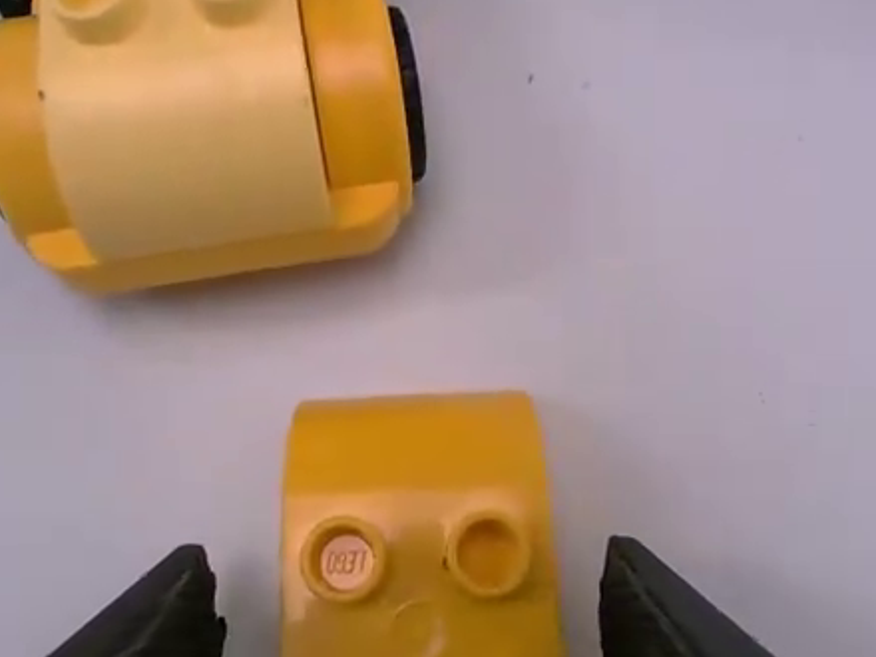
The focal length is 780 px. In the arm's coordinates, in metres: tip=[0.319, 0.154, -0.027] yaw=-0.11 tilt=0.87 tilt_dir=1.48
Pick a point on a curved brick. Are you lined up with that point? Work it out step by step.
Curved brick: pixel (419, 470)
Where the gripper would land, going straight down: (410, 586)
Error right in the picture: about 0.002 m
Error up in the picture: about 0.012 m
Picture right, in the arm's axes = (cos(yaw), sin(yaw)) = (cos(-0.11), sin(-0.11)) = (0.994, -0.110)
Picture up, in the arm's axes = (-sin(yaw), cos(yaw)) = (0.110, 0.994)
Move = error right * picture right + error up * picture up = 0.002 * (0.994, -0.110) + 0.012 * (0.110, 0.994) = (0.003, 0.012) m
Goal = tip + move = (0.319, 0.154) + (0.003, 0.012) = (0.322, 0.166) m
Length of the move = sqrt(0.003^2 + 0.012^2) = 0.012 m
Lined up (within 0.02 m)? 0.012 < 0.02, so yes
